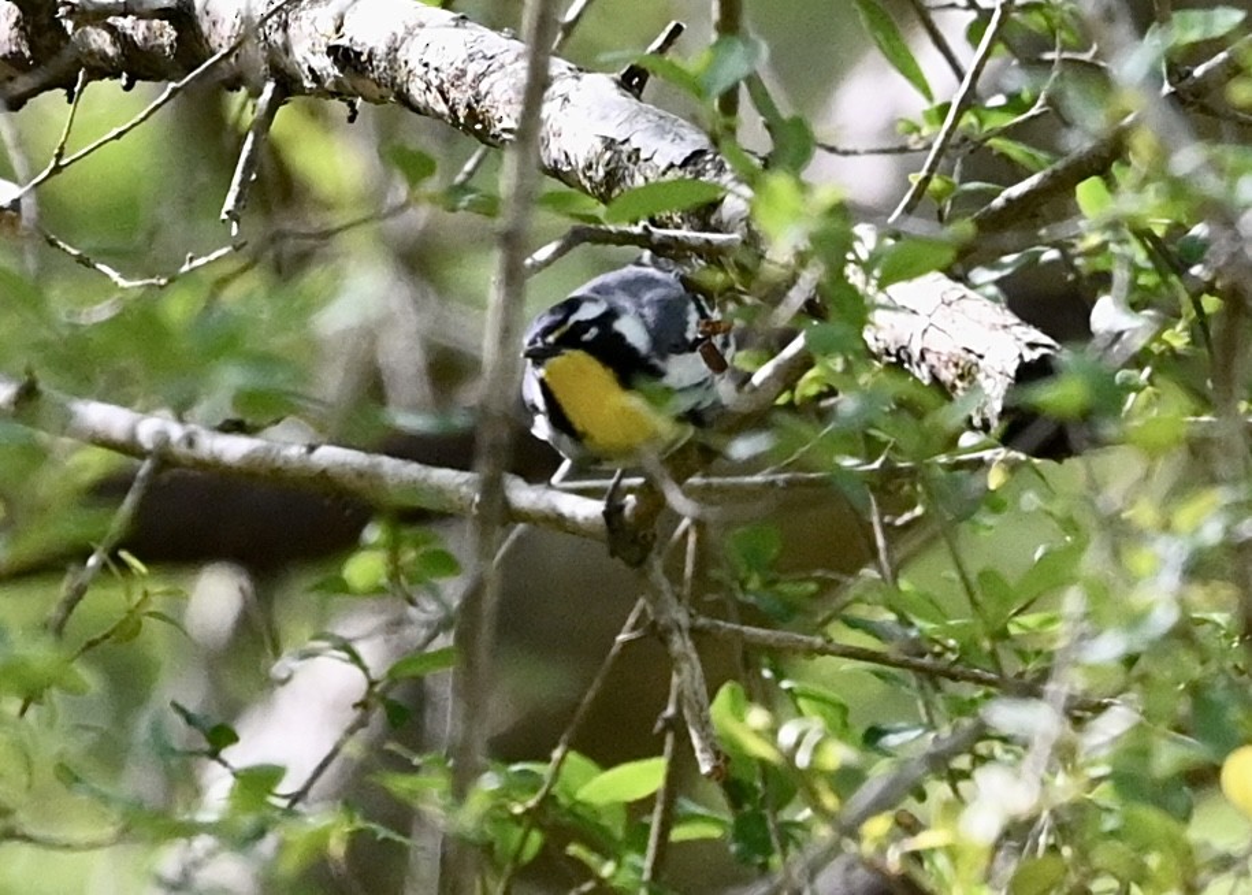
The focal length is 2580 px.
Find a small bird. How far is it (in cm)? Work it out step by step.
Position in the image: (624, 368)
Endpoints: (531, 423), (714, 314)
Span in the image = √((714 − 531)² + (423 − 314)²) = 213 px
Actual span ≈ 5.8 cm
Distance = focal length × actual span ÷ span in the image = 2580 × 5.8 ÷ 213 = 70.3 cm
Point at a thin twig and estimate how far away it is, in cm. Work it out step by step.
Position in the image: (875, 656)
Endpoints: (690, 623), (1100, 701)
Span in the image = √((1100 − 690)² + (701 − 623)²) = 417 px
Actual span ≈ 8.9 cm
Distance = focal length × actual span ÷ span in the image = 2580 × 8.9 ÷ 417 = 55.1 cm
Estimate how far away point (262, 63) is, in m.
0.634
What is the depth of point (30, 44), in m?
0.672
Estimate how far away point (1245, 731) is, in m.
0.449
